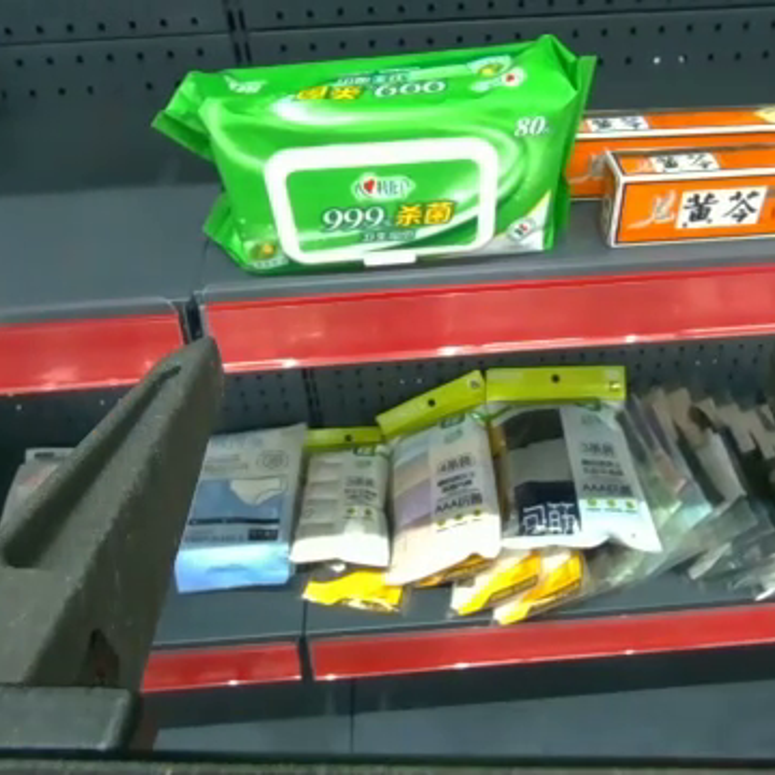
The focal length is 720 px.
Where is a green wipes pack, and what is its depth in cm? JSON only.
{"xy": [390, 153], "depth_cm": 34.2}
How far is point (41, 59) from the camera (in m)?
0.578
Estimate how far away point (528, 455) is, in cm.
72.2
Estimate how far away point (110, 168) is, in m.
0.521
